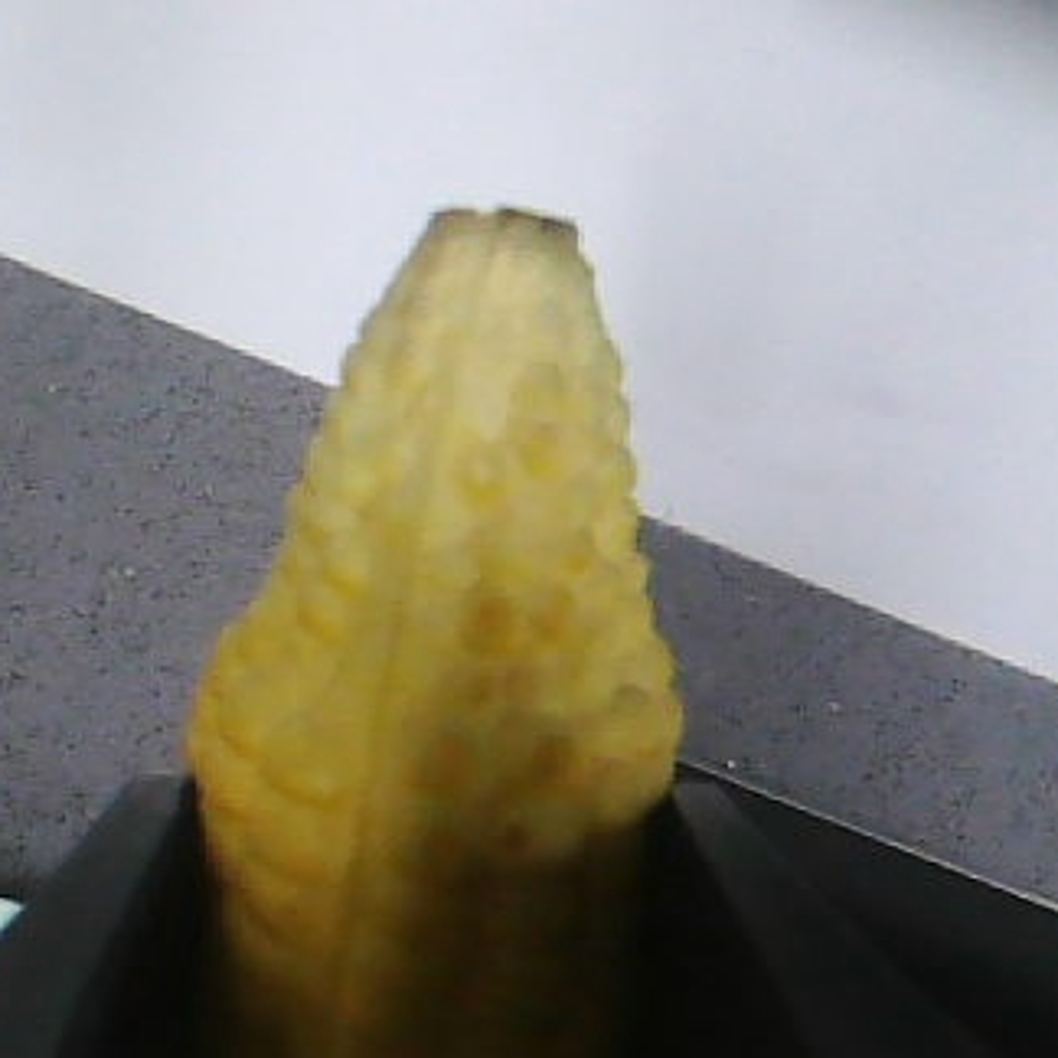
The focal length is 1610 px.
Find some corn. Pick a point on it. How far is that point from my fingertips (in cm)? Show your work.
Where the fingertips would meet: pixel (430, 893), depth ≈ 12.0 cm
Corn: pixel (439, 713), depth ≈ 10.0 cm
Forward = object depth − fingertip depth = 10.0 − 12.0 = -2.0 cm
Right of the fingertips ≈ 0.1 cm
Down from the fingertips ≈ -1.6 cm
Distance = √(forward² + right² + down²) = √((-2.0)² + 0.1² + (-1.6)²) = 2.6 cm
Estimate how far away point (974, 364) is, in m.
0.528
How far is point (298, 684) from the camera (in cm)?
10.3
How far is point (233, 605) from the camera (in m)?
0.552
